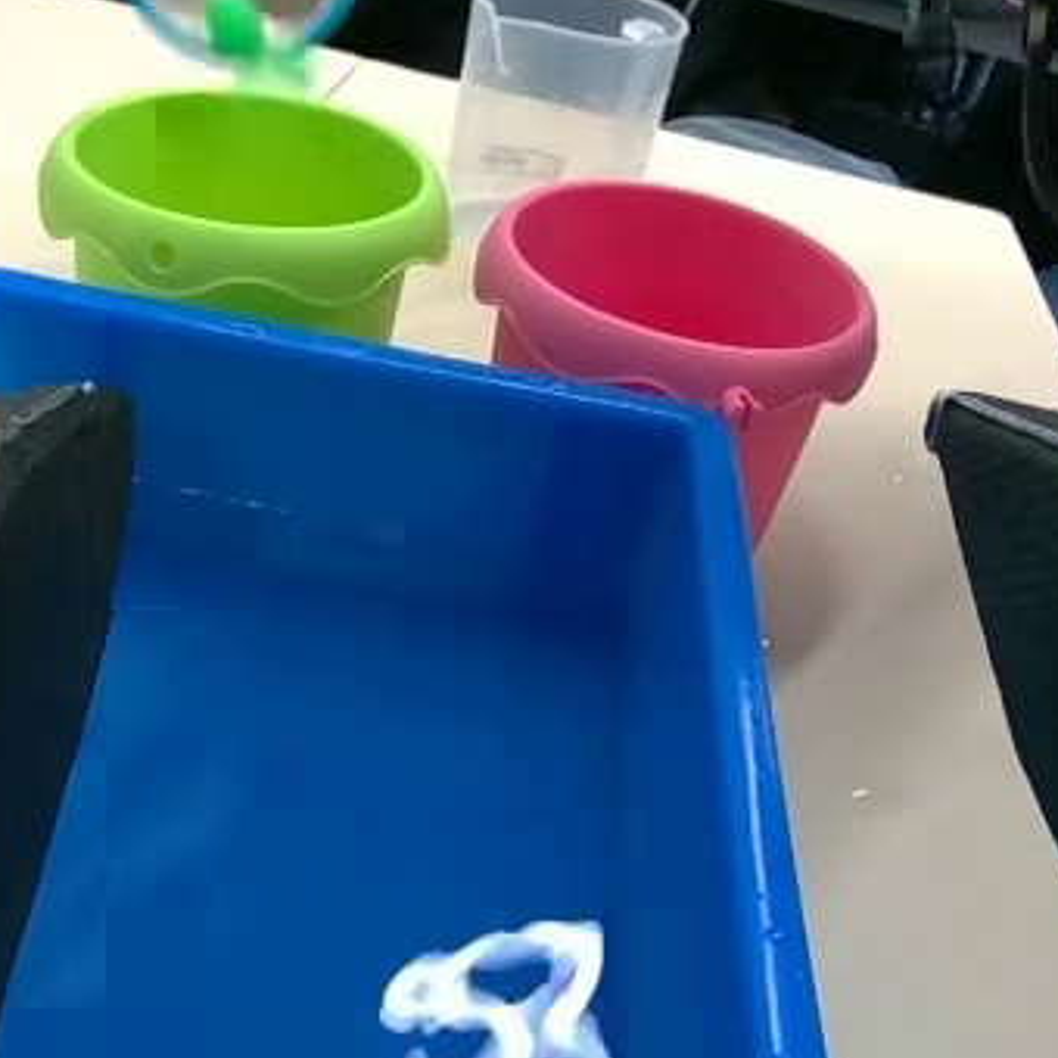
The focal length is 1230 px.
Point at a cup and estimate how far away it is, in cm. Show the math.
Location: (564, 85)
Endpoints: (455, 106), (652, 133)
Span in the image = √((652 - 455)² + (133 - 106)²) = 199 px
True span ≈ 9.4 cm
Depth = focal length × true span / span in the image = 1230 × 9.4 / 199 = 58.1 cm
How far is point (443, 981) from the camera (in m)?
0.236
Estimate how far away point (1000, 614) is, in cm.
9.2
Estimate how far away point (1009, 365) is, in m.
0.562
